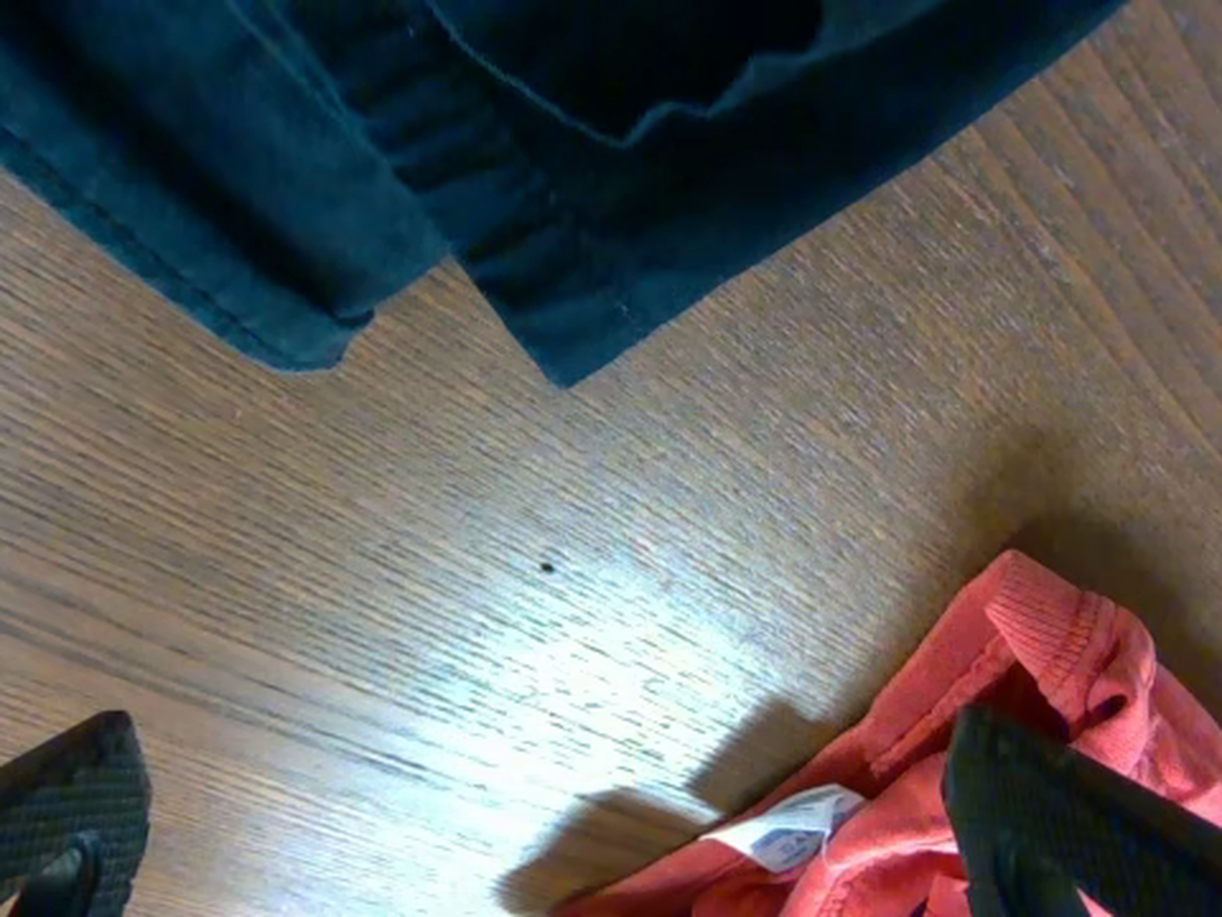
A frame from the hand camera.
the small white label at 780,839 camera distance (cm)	20.3
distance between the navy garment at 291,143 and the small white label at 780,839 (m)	0.191
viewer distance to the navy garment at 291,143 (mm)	90
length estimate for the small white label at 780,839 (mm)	33
